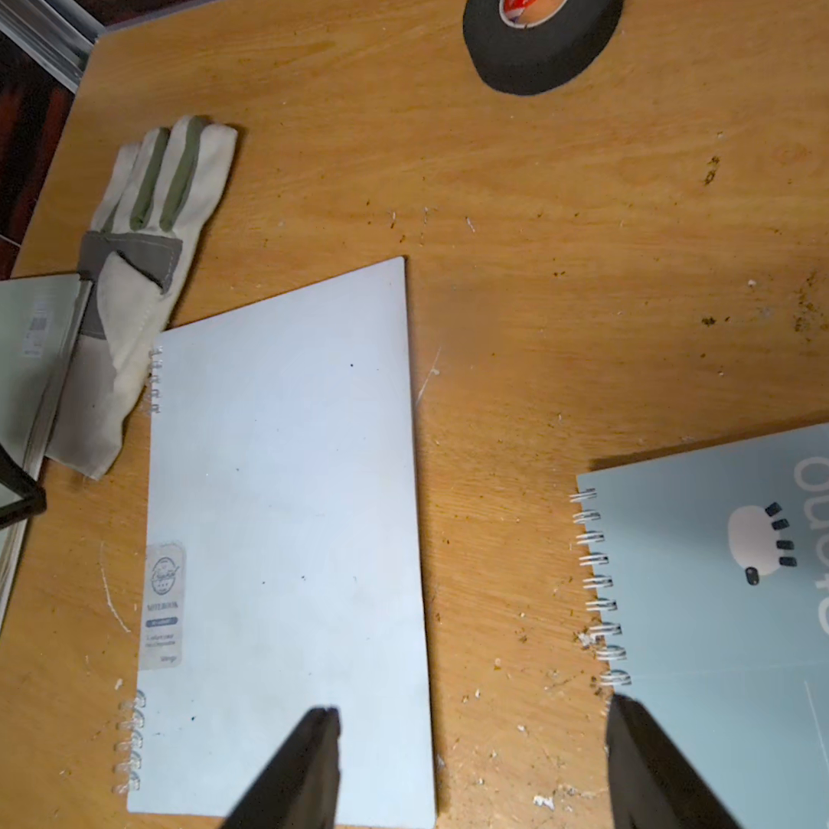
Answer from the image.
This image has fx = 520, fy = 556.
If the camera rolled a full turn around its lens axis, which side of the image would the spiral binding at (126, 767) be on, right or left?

Left

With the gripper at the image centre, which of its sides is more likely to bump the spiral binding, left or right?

Left

